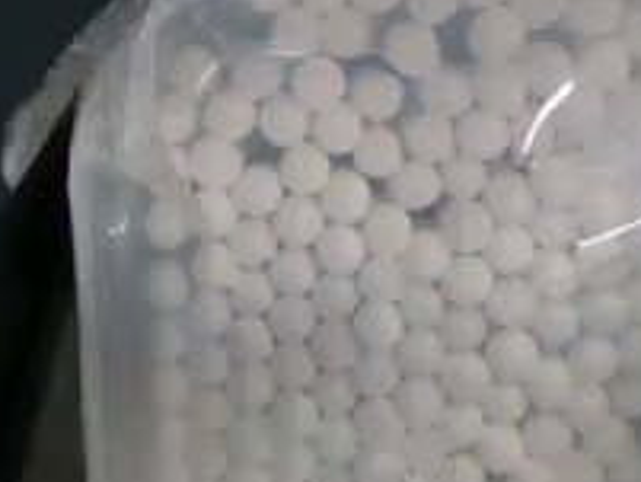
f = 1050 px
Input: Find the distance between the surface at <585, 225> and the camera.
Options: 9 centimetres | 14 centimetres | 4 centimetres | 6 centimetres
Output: 9 centimetres
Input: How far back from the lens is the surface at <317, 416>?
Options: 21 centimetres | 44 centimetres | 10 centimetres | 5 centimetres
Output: 10 centimetres
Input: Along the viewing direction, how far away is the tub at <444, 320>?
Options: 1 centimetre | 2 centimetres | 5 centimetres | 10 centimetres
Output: 10 centimetres
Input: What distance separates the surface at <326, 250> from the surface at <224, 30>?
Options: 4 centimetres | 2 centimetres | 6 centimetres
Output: 2 centimetres
